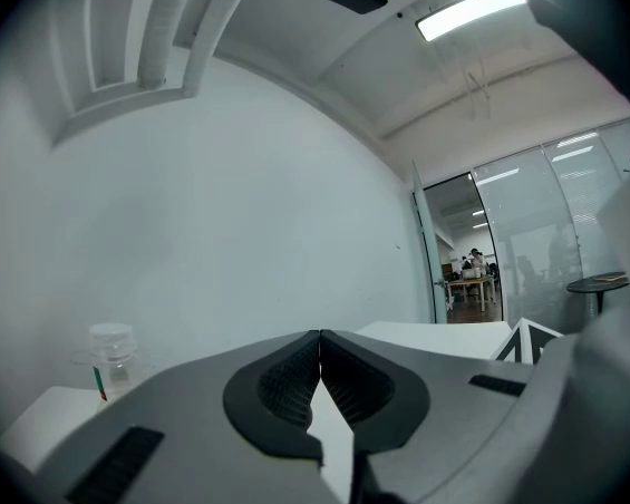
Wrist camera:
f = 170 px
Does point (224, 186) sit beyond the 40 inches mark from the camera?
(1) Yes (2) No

(2)

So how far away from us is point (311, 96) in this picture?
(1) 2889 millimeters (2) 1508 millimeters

(2)

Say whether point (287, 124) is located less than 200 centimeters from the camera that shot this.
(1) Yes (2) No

(1)

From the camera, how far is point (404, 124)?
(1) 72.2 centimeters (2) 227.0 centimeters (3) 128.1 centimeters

(2)

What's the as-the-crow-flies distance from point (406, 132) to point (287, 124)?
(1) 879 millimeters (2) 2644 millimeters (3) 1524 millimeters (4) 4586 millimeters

(2)

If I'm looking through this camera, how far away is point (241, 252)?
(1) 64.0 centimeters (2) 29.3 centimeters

(1)

